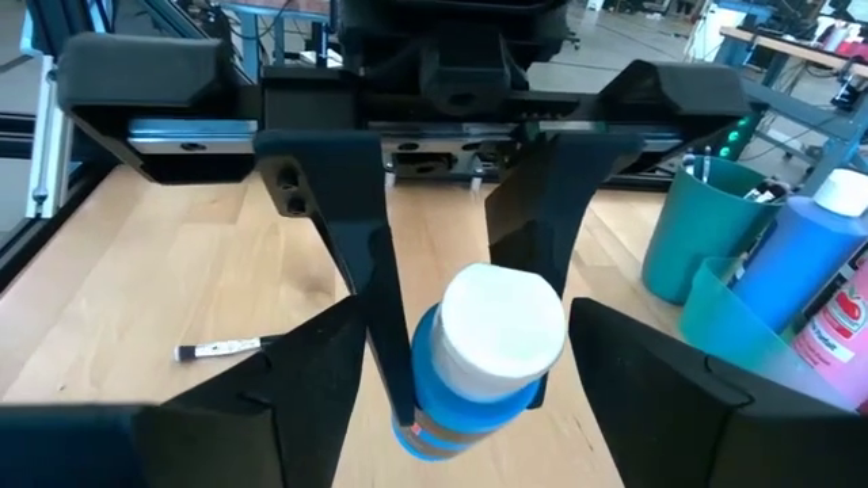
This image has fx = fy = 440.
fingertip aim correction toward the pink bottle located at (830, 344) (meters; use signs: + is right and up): (+0.250, -0.108)
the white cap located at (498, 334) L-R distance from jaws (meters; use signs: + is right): +0.003
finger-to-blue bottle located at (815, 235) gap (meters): 0.307
